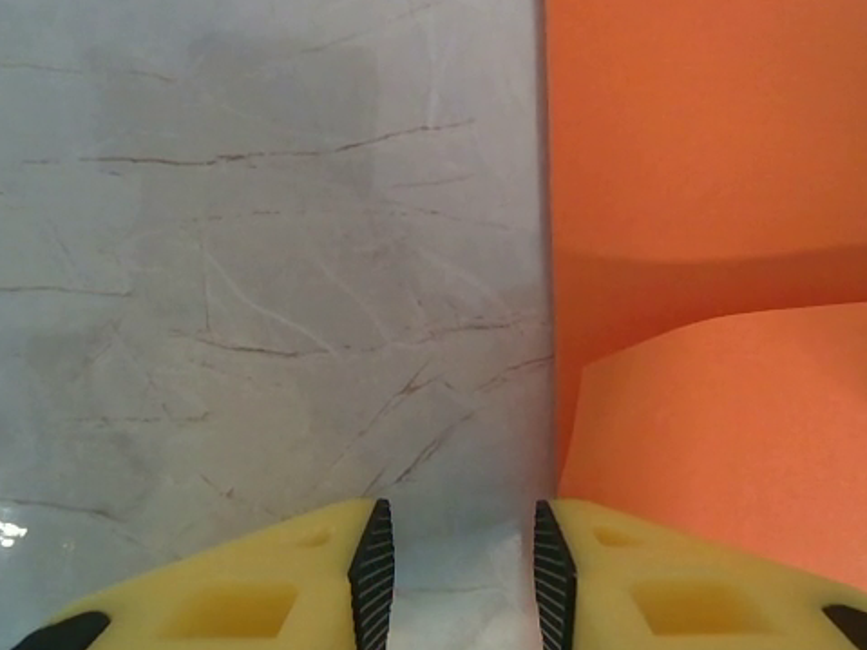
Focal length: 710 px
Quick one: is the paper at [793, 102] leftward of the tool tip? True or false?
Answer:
False
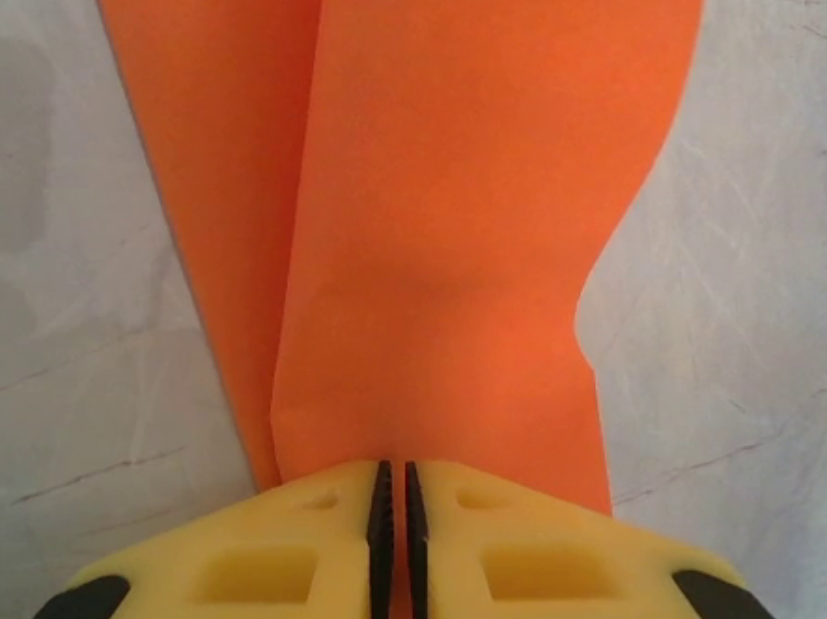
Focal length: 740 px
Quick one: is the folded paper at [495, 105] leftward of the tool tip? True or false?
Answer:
False
